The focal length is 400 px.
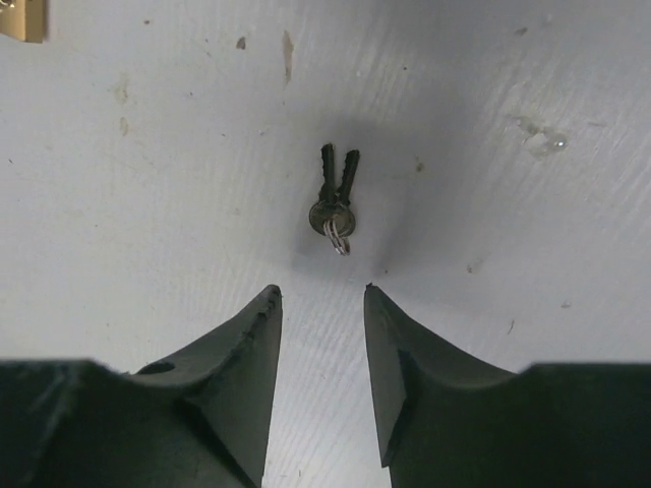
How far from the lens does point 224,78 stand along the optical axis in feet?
0.450

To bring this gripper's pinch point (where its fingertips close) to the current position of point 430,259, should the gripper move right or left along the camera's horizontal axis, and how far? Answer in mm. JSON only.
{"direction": "right", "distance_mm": 40}

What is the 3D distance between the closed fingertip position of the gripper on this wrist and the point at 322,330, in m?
0.032

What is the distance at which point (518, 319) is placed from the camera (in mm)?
150

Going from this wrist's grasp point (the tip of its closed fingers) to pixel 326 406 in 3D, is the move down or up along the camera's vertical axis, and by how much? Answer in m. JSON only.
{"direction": "down", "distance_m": 0.061}

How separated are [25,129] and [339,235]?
0.463 ft

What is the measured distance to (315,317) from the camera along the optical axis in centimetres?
17.2

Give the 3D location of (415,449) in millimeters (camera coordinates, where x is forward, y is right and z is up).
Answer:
(71, 16, -36)

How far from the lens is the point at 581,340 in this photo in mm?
147

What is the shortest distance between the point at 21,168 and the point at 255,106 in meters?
0.119

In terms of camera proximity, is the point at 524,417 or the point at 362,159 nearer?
the point at 524,417

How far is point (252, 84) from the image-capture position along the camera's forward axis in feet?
0.445

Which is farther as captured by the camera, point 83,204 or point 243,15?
point 83,204

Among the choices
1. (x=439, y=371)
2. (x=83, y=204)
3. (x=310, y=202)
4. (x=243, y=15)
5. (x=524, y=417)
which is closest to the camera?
(x=524, y=417)

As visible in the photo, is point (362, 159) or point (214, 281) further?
point (214, 281)

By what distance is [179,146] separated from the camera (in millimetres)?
152

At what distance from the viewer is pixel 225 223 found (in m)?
0.162

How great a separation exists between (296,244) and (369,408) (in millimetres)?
89

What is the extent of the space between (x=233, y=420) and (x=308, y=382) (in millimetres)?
123

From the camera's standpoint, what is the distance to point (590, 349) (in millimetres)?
148

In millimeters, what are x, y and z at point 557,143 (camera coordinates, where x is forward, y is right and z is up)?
(121, 71, 32)

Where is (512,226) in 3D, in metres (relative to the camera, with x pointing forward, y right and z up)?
(0.135, 0.064, 0.007)

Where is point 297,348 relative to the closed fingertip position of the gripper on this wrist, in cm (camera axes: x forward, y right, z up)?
(3.3, -1.2, -2.9)

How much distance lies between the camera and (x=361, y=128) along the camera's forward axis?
13.3 centimetres

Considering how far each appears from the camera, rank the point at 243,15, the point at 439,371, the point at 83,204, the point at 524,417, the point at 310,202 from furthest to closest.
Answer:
the point at 83,204, the point at 310,202, the point at 243,15, the point at 439,371, the point at 524,417

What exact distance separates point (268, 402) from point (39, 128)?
0.488ft

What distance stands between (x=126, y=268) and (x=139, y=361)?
0.059 meters
